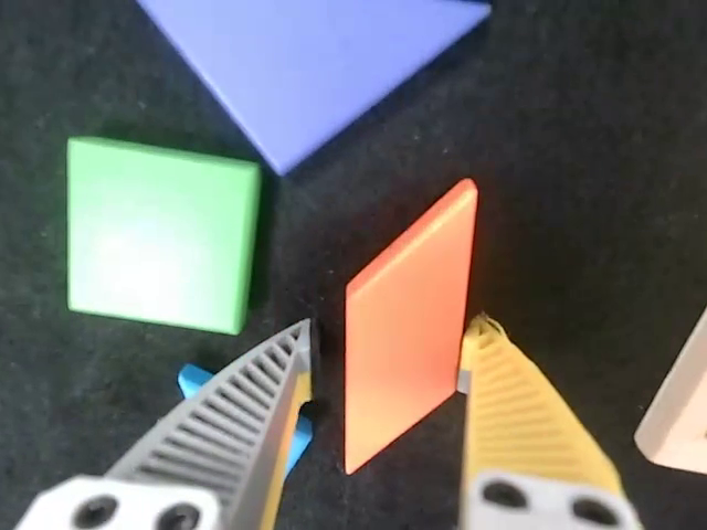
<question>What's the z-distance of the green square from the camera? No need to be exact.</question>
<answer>Roughly 95 mm</answer>
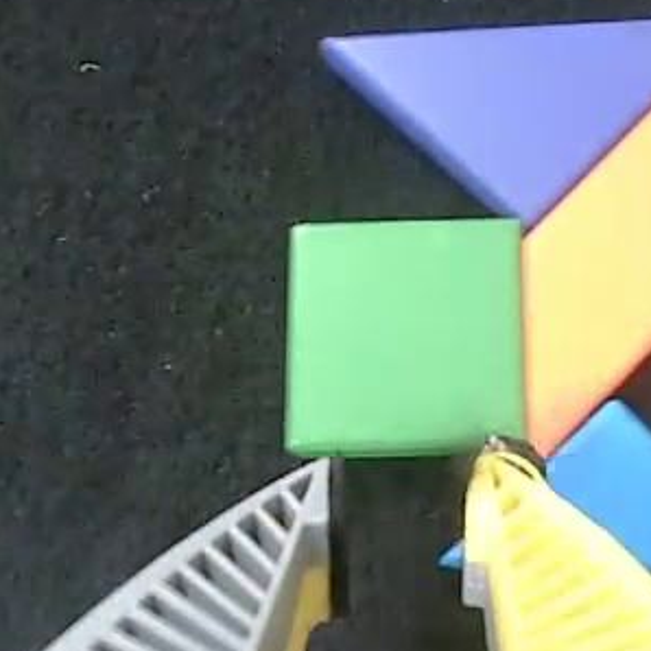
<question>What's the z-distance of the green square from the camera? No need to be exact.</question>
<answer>Roughly 146 mm</answer>
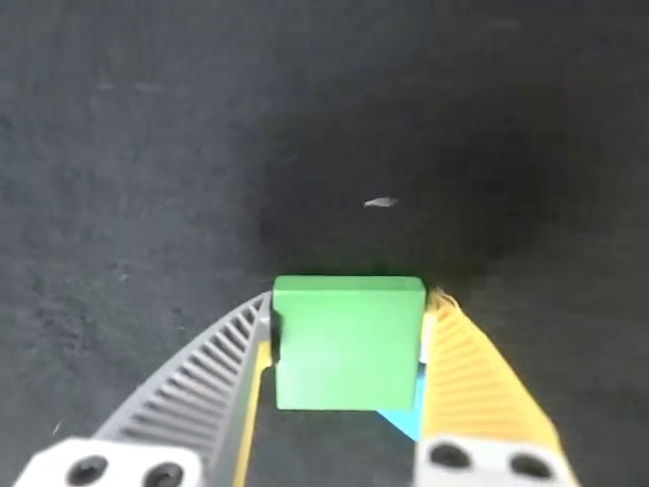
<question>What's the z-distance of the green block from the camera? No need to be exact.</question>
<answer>Roughly 114 mm</answer>
